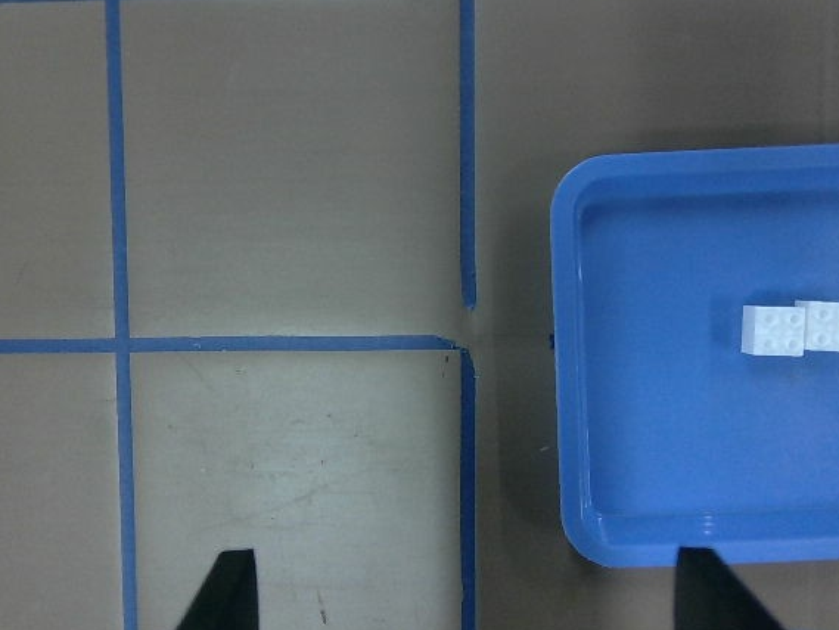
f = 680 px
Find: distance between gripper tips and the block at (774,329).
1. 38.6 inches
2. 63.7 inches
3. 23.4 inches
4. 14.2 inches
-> 4. 14.2 inches
